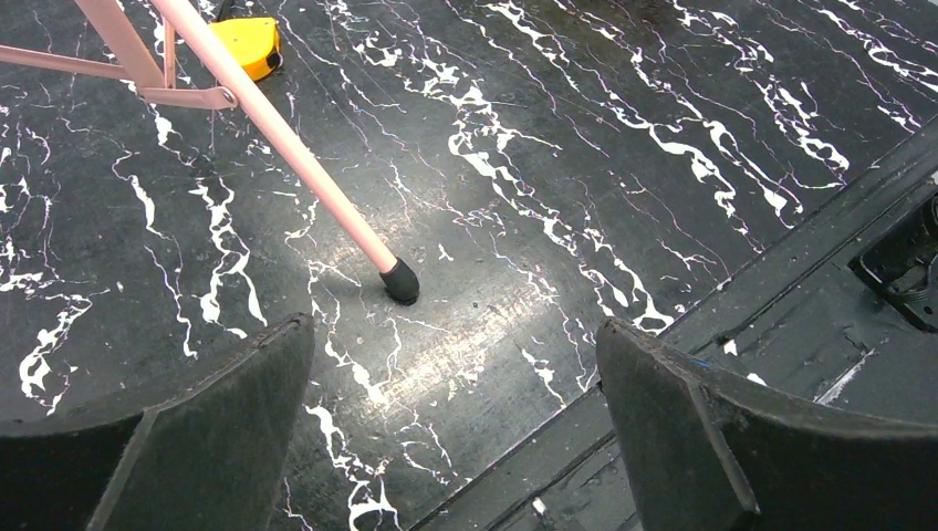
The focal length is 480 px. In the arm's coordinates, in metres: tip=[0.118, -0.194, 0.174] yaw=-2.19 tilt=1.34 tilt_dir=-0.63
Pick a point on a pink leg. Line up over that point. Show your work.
Pink leg: at (262, 115)
Where the gripper would land: (438, 417)
Offset right in the image ~ -0.096 m
Offset up in the image ~ 0.127 m
Image right, in the arm's axes = (cos(yaw), sin(yaw)) = (cos(-2.19), sin(-2.19)) = (-0.580, -0.814)
Image up, in the arm's axes = (-sin(yaw), cos(yaw)) = (0.814, -0.580)
Move = offset right * image right + offset up * image up = -0.096 * (-0.580, -0.814) + 0.127 * (0.814, -0.580) = (0.159, 0.004) m
Target = tip + move = (0.118, -0.194) + (0.159, 0.004) = (0.277, -0.190) m
Distance to move = sqrt(0.159**2 + 0.004**2) = 0.159 m
Lined up before the move (within 0.02 m)? 0.159 >= 0.02, so no
